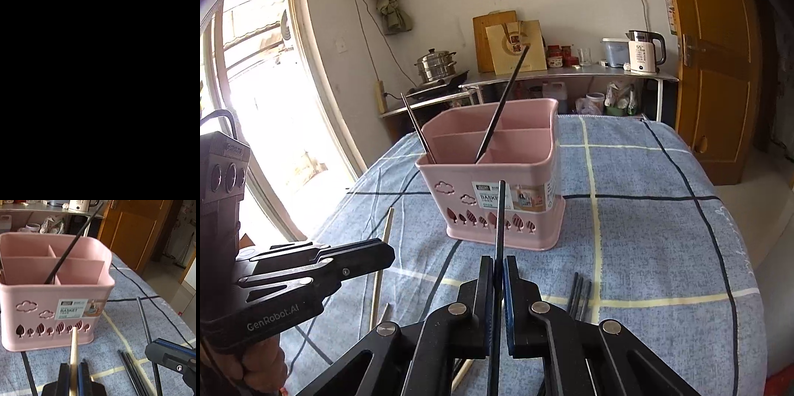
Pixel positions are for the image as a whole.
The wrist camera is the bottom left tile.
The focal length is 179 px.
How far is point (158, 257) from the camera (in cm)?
295.2
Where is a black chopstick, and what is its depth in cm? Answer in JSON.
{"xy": [74, 241], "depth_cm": 21.3}
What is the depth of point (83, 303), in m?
0.228
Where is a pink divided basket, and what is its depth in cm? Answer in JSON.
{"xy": [28, 323], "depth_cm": 22.6}
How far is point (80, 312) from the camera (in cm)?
23.9
